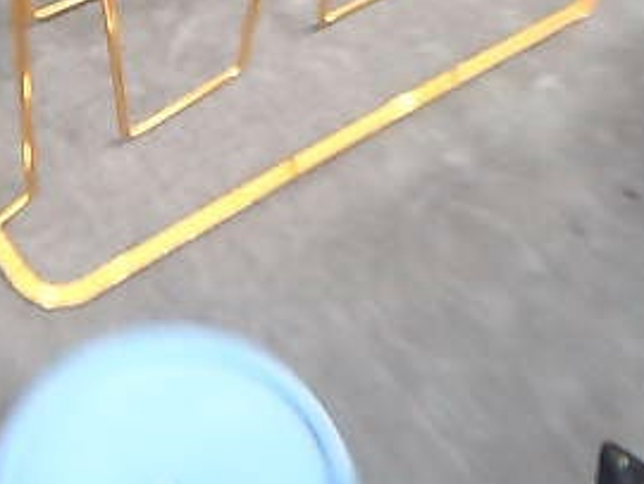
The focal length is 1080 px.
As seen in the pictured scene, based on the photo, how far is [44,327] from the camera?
0.970 feet

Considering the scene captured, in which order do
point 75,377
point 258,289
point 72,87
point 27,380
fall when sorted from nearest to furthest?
point 75,377 < point 27,380 < point 258,289 < point 72,87

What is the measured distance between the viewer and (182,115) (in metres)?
0.341

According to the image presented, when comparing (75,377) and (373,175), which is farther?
(373,175)

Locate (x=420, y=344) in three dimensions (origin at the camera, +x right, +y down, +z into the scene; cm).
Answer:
(2.8, 2.9, 31.1)

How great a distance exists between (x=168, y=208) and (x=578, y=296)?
0.125 metres

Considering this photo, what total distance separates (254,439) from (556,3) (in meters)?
0.268

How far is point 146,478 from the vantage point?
164mm

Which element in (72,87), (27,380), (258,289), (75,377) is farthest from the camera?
(72,87)

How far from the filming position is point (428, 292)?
1.053ft

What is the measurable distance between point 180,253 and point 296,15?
105 mm

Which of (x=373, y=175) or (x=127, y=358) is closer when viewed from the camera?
(x=127, y=358)

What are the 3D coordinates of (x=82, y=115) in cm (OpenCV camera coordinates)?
(-7.5, -4.0, 33.5)

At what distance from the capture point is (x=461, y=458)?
11.60 inches

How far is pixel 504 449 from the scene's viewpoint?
0.298 meters

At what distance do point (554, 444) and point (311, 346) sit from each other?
0.233ft

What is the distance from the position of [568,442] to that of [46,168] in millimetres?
170

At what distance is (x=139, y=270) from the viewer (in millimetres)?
309

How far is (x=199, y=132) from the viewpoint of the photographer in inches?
13.31

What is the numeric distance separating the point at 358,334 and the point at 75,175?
98 millimetres

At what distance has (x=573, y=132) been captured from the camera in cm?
36.2

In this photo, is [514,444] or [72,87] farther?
[72,87]

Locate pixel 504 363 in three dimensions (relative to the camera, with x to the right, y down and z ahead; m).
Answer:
(0.052, 0.035, 0.312)
